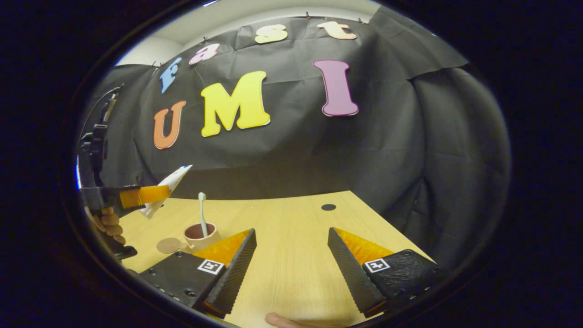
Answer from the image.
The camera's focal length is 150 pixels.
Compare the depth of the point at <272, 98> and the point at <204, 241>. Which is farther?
the point at <272, 98>
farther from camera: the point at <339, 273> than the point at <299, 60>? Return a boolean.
false
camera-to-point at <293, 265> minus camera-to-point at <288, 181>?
-389 millimetres
